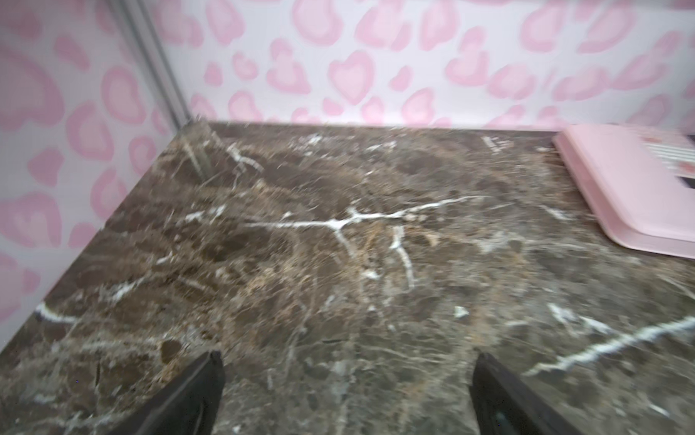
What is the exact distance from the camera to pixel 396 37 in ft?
1.169

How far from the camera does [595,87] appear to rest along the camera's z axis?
0.402 m

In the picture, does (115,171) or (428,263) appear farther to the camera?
(115,171)

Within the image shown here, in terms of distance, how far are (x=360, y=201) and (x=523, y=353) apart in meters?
0.200

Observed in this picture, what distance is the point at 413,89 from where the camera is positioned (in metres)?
0.400

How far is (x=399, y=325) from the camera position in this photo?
8.50 inches

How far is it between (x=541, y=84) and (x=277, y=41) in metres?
0.395

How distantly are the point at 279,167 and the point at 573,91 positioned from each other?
46.0cm

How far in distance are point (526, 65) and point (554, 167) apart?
145 mm

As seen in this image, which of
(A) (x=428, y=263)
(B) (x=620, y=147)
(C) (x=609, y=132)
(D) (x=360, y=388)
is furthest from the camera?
(C) (x=609, y=132)

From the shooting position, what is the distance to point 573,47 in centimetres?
36.3

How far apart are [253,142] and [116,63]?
0.186 metres

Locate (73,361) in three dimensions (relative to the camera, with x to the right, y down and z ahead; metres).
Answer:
(-0.210, 0.103, 0.194)

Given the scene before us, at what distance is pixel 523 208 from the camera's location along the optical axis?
30.4 cm

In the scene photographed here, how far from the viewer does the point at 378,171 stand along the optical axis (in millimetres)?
347

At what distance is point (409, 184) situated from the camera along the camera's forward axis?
0.329 metres

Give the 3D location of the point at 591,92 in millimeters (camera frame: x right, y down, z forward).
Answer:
(379, -182, 407)

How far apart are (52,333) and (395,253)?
29.8cm

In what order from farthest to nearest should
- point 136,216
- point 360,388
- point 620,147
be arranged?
point 620,147
point 136,216
point 360,388

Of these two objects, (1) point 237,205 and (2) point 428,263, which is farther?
(1) point 237,205

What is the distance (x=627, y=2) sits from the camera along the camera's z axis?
32.9 cm

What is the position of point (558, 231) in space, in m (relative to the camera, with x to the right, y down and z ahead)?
(0.229, 0.014, 0.283)

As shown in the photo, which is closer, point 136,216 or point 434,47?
point 136,216
